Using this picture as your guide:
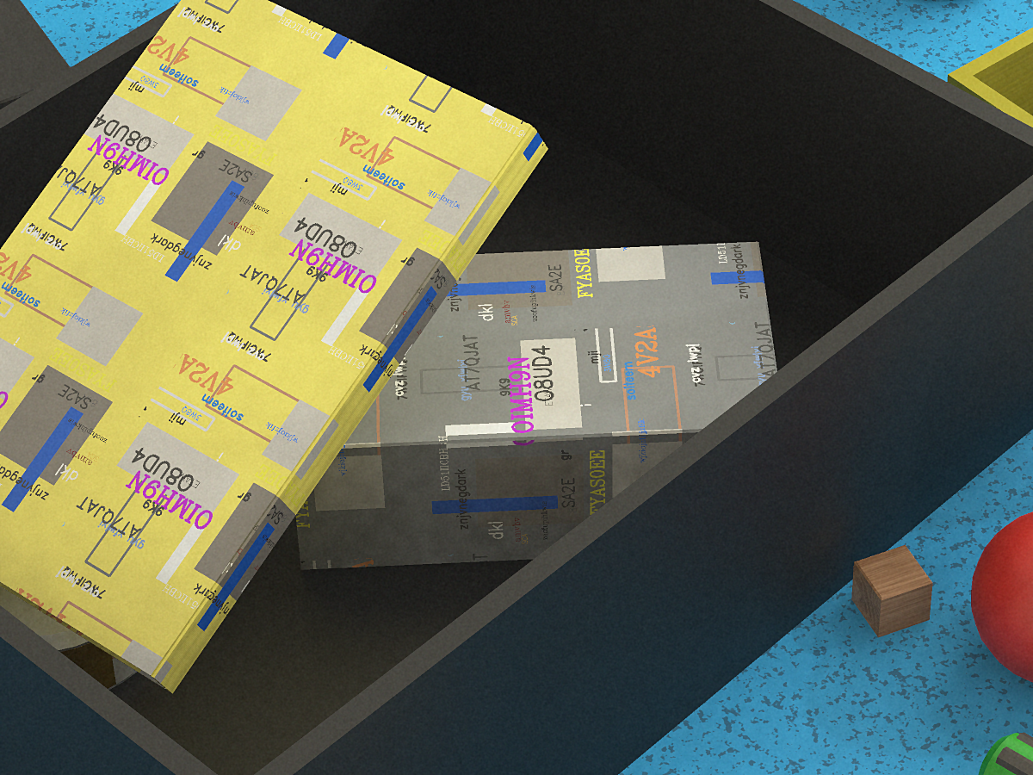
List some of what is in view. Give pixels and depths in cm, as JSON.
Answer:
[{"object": "box", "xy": [540, 401], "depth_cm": 115.2}]

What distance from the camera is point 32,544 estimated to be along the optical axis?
109.6cm

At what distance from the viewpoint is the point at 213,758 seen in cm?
111.7

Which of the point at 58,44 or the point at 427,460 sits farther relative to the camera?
the point at 58,44

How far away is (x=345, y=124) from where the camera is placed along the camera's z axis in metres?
1.128

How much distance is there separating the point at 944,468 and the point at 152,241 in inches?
11.49

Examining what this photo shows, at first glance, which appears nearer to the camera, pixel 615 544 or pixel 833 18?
pixel 615 544

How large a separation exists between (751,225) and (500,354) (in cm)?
16.7

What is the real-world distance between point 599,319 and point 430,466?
8.6 centimetres

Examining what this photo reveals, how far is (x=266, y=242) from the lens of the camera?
111.8 cm

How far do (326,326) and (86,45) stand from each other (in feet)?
1.173

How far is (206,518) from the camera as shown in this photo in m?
1.078

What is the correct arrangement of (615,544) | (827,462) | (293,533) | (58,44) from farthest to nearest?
1. (58,44)
2. (293,533)
3. (827,462)
4. (615,544)

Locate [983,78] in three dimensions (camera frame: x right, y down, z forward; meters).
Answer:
(0.184, -0.122, 1.314)

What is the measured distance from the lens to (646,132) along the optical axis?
1313 mm

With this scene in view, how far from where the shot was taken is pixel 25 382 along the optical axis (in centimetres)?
112.5

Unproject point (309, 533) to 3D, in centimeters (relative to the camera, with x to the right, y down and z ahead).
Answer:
(-7.2, 5.1, 116.6)

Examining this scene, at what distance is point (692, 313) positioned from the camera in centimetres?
118.3
